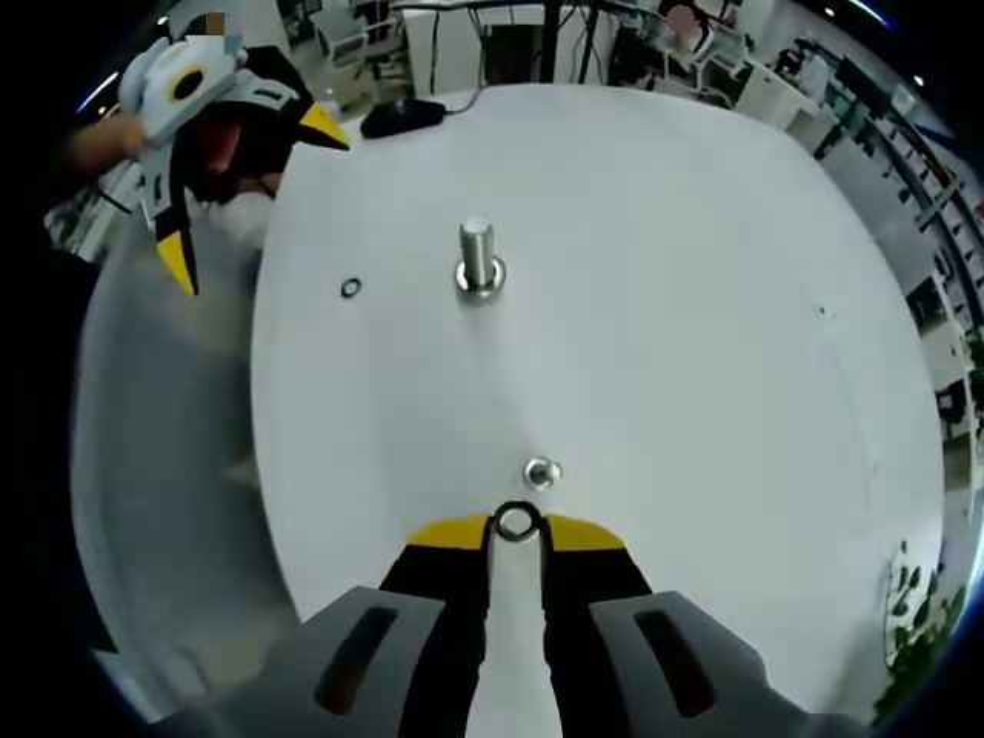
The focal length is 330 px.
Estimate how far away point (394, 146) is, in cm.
30.2
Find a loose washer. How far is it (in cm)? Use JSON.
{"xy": [351, 289], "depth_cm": 23.8}
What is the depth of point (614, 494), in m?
0.192
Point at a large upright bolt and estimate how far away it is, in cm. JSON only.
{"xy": [478, 254], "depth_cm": 18.8}
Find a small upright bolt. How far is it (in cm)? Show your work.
Pixel: (541, 474)
Opposite edges: (525, 480), (559, 463)
Apparent size = sqrt((559 - 525)^2 + (480 - 463)^2) = 38 px
Actual size: about 2.4 cm
Distance = focal length * actual size / apparent size = 330 * 2.4 / 38 = 20.8 cm
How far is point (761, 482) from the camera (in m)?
0.189
